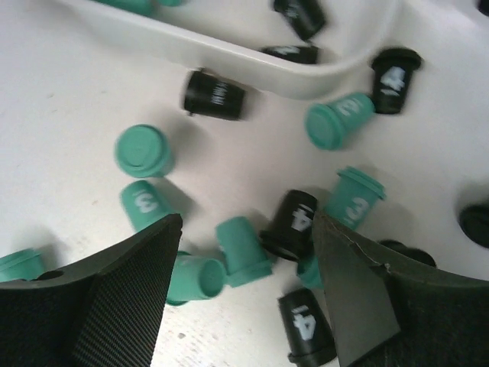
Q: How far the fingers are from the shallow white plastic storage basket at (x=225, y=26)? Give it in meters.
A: 0.185m from the fingertips.
